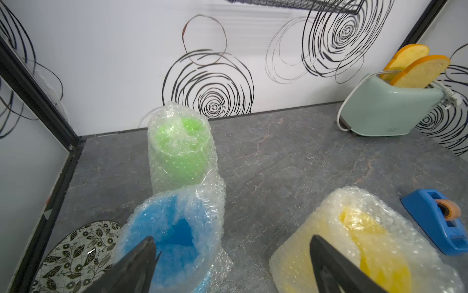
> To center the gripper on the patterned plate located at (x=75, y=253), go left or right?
left
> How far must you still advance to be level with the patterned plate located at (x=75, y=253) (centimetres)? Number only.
9.3
